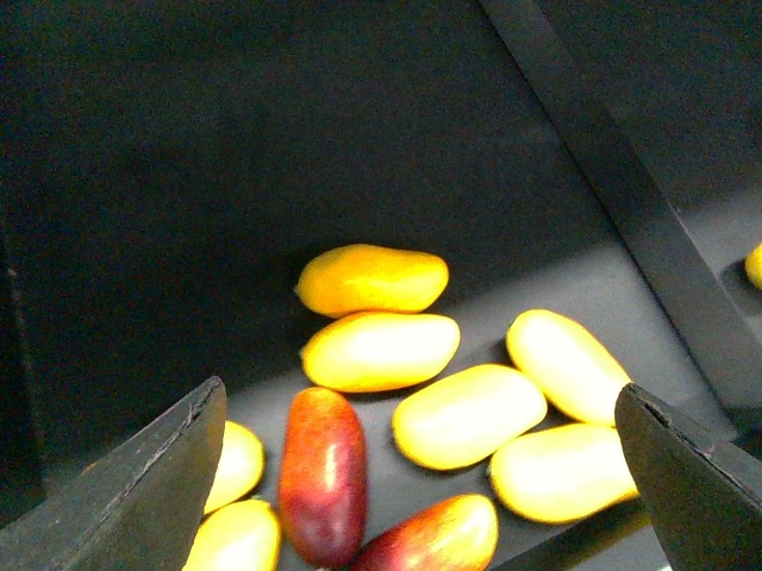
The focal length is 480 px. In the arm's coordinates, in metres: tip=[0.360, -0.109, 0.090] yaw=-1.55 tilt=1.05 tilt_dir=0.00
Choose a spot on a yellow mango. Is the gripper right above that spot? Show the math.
Yellow mango: at (456, 421)
Where the gripper would land: (373, 515)
Error right in the picture ≈ 0.056 m
Error up in the picture ≈ 0.057 m
Picture right, in the arm's axes = (cos(yaw), sin(yaw)) = (cos(-1.55), sin(-1.55)) = (0.021, -1.000)
Picture up, in the arm's axes = (-sin(yaw), cos(yaw)) = (1.000, 0.021)
Move = error right · picture right + error up · picture up = 0.056 · (0.021, -1.000) + 0.057 · (1.000, 0.021) = (0.058, -0.055) m
New position = tip + move = (0.360, -0.109) + (0.058, -0.055) = (0.418, -0.164) m
Distance to move = √(0.058² + (-0.055)²) = 0.080 m
Lined up (within 0.02 m)? 0.080 ≥ 0.02, so no
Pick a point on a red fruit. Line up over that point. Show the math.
Red fruit: at (324, 469)
Where the gripper would land: (373, 515)
Error right in the picture ≈ -0.034 m
Error up in the picture ≈ 0.023 m
Picture right, in the arm's axes = (cos(yaw), sin(yaw)) = (cos(-1.55), sin(-1.55)) = (0.021, -1.000)
Picture up, in the arm's axes = (-sin(yaw), cos(yaw)) = (1.000, 0.021)
Move = error right · picture right + error up · picture up = -0.034 · (0.021, -1.000) + 0.023 · (1.000, 0.021) = (0.022, 0.034) m
New position = tip + move = (0.360, -0.109) + (0.022, 0.034) = (0.382, -0.075) m
Distance to move = √(0.022² + 0.034²) = 0.040 m
Lined up already (within 0.02 m)? 0.040 ≥ 0.02, so no
